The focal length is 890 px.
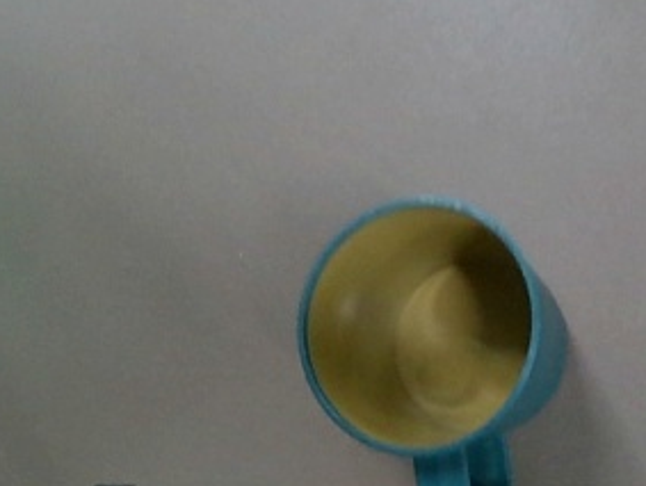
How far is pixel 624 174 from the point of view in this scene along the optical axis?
0.36 metres

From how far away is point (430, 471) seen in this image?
282 millimetres

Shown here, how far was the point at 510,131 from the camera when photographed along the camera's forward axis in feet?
1.26

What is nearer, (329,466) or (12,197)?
(329,466)

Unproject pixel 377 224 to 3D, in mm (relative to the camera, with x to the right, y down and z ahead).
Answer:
(19, -6, 304)

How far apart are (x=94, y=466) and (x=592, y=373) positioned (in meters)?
0.23

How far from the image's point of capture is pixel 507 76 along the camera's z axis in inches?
15.35

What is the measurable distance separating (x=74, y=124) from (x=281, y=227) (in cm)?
13.3

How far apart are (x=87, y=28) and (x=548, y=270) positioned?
278mm

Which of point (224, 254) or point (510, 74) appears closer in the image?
point (510, 74)

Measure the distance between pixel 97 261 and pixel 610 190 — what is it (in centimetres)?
24.9

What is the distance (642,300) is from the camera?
13.74 inches

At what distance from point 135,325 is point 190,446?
64mm

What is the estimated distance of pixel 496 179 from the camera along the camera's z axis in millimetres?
383

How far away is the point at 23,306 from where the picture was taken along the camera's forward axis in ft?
1.52

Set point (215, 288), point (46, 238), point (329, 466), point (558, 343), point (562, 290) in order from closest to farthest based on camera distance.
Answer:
point (558, 343), point (562, 290), point (329, 466), point (215, 288), point (46, 238)

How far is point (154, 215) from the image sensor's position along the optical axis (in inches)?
17.54

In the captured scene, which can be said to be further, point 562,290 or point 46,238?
point 46,238

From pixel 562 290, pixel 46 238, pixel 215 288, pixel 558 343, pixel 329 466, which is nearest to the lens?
pixel 558 343

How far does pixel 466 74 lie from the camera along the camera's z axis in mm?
398

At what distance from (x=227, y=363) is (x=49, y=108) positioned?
173 millimetres

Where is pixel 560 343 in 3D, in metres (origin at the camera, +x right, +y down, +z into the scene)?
(0.092, 0.039, 0.335)

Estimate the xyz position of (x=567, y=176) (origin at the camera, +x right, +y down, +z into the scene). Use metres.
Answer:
(0.105, -0.028, 0.371)
